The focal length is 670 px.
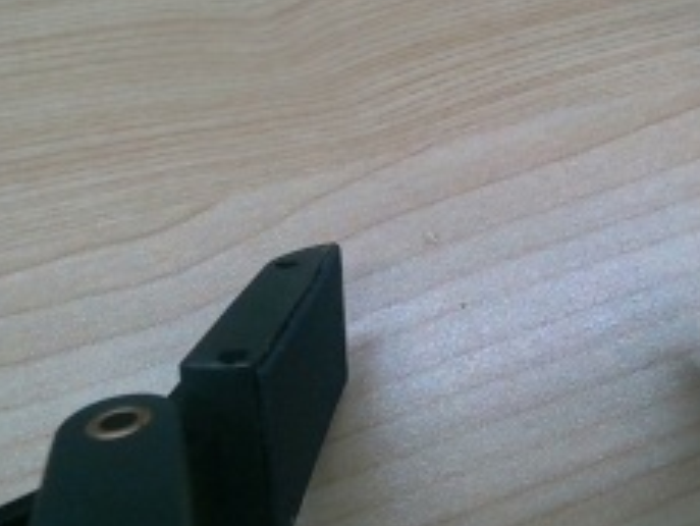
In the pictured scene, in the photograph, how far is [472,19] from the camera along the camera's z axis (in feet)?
0.482

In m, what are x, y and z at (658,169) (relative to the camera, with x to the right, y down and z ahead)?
(0.060, -0.018, 0.120)

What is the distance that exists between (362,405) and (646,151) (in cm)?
7.3

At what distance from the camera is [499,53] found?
0.141 metres

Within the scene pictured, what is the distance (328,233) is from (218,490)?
6.2cm

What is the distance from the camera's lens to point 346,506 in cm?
10.1

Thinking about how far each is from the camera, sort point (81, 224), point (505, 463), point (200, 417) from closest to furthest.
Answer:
point (200, 417) < point (505, 463) < point (81, 224)

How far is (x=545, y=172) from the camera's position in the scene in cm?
12.4

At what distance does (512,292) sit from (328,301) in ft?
0.131

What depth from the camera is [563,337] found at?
10.8cm

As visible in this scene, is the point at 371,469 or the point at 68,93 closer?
the point at 371,469

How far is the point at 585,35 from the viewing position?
14.0cm

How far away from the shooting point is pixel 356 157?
0.132 metres

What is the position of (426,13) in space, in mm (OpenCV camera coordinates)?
(18, -57, 149)

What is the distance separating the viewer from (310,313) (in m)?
0.080

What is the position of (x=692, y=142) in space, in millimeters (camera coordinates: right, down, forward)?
(68, -24, 122)

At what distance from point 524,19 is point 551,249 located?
0.060m

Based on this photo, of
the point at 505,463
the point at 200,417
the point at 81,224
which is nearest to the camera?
the point at 200,417

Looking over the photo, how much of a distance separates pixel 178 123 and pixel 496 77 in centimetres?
6.6

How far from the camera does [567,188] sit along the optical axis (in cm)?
12.2

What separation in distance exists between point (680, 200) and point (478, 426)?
58mm
